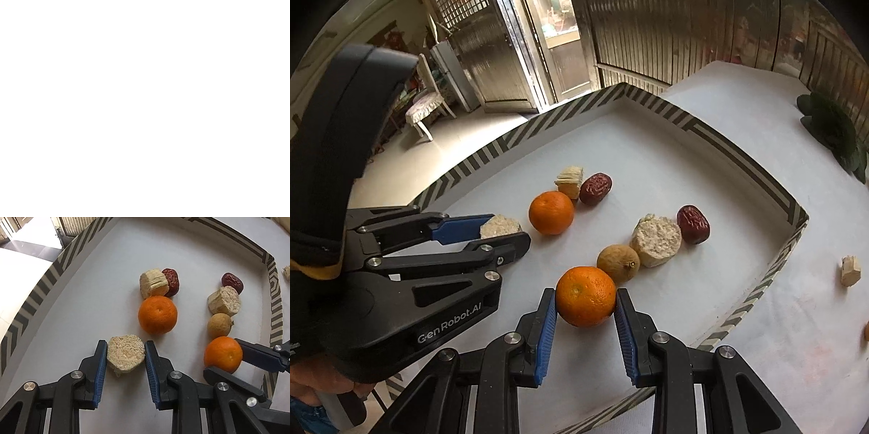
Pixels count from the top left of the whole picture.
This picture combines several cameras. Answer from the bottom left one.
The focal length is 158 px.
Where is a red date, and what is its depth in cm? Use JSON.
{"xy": [172, 282], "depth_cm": 13.5}
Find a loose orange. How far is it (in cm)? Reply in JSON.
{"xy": [158, 314], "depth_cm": 11.3}
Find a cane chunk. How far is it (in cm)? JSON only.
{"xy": [153, 283], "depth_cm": 12.4}
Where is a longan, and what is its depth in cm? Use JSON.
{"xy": [219, 324], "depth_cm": 11.5}
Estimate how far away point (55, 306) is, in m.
0.140
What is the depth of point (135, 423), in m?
0.103
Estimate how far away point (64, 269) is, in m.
0.135
